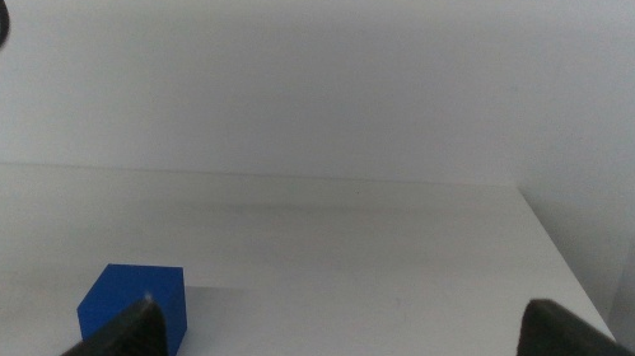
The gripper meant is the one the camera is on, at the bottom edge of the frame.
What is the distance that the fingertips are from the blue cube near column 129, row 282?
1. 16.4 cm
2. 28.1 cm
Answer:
2
